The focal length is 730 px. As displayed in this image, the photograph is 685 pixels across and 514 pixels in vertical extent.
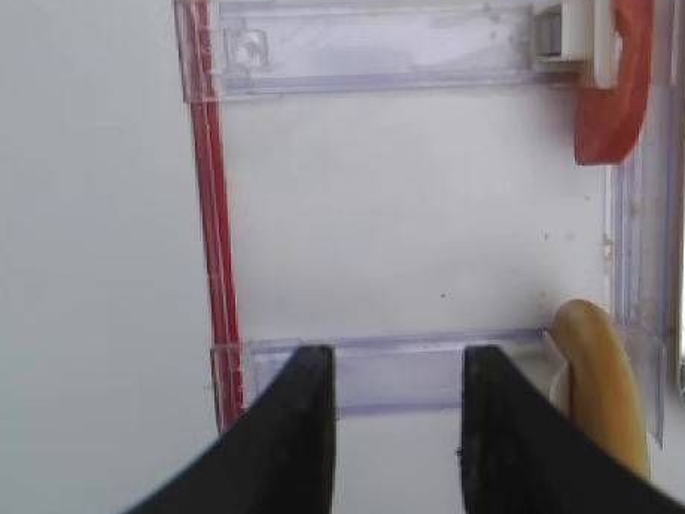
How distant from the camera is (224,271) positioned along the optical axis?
306 mm

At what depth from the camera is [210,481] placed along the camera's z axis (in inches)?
3.12

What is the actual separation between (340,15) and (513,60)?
0.069m

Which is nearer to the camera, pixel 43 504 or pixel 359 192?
pixel 359 192

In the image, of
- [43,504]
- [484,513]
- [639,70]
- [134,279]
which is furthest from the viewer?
[43,504]

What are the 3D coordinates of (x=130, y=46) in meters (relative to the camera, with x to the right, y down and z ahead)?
(-0.081, -0.081, 0.285)

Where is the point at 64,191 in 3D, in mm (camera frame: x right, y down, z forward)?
(-110, -26, 301)

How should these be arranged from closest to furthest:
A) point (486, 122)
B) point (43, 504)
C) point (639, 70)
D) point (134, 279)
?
1. point (639, 70)
2. point (486, 122)
3. point (134, 279)
4. point (43, 504)

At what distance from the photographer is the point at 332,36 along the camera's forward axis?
0.920 ft

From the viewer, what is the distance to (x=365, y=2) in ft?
0.908

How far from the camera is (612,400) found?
8.84 inches

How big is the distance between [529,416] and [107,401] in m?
0.265

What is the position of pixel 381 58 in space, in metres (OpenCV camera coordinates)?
(0.015, -0.077, 0.282)

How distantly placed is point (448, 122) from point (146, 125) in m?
0.119

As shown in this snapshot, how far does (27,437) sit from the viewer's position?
1.077 feet

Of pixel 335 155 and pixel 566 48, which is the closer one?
pixel 566 48

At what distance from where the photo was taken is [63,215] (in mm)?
303

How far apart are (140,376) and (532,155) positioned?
0.188 meters

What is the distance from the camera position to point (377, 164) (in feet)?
0.959

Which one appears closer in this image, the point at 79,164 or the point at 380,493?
the point at 79,164

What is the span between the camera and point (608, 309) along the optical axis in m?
0.303

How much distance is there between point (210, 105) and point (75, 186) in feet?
0.210
